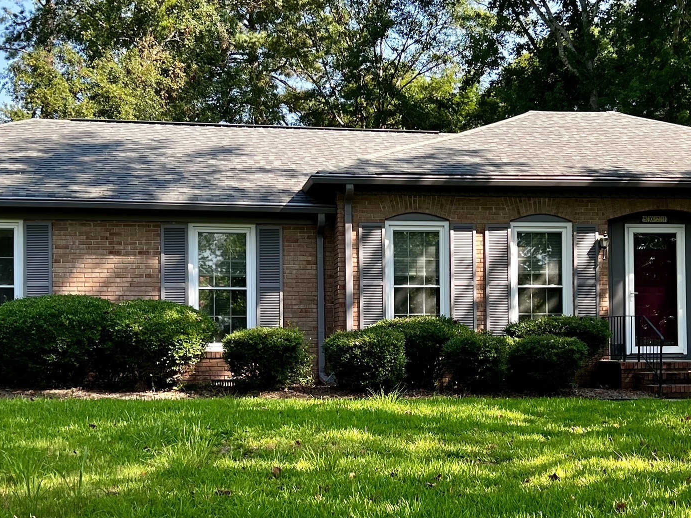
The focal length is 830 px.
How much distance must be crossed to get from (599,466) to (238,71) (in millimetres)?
25246

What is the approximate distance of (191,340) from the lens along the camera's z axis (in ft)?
38.9

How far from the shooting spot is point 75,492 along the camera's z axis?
5.23 m

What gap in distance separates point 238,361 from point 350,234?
8.90 ft

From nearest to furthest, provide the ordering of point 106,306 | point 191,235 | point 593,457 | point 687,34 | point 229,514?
point 229,514 → point 593,457 → point 106,306 → point 191,235 → point 687,34

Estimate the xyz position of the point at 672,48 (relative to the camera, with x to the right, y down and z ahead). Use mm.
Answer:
(9677, -6170, 24632)

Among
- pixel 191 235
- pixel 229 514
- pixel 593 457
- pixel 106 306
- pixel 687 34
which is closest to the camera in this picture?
pixel 229 514

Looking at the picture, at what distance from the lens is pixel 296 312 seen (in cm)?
1400

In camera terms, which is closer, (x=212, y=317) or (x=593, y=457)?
(x=593, y=457)

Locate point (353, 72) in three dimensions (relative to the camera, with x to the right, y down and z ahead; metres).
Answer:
(0.33, -6.35, 29.34)

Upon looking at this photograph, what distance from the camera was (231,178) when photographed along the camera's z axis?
14.9 meters

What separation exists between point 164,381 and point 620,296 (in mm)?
7443

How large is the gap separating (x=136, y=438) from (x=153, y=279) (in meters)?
7.10

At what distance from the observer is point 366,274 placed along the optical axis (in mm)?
13090

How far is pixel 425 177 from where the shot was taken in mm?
12818

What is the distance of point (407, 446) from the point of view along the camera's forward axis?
6782mm

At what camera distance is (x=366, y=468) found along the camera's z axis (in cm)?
596

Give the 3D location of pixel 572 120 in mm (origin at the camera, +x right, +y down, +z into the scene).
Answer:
(4635, -2796, 16992)

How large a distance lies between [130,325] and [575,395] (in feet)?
20.5

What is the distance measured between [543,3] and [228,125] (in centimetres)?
1426

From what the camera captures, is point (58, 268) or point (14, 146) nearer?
point (58, 268)

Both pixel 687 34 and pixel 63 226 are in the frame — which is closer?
pixel 63 226

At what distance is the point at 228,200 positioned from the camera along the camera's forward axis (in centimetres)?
1371
